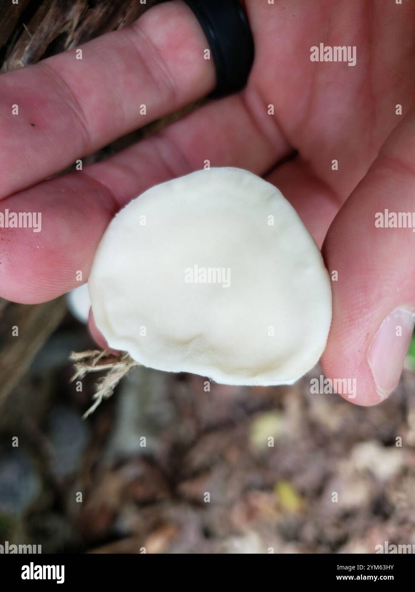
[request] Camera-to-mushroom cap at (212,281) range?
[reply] Roughly 133 mm
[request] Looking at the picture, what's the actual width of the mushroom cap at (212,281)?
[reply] Roughly 44 mm
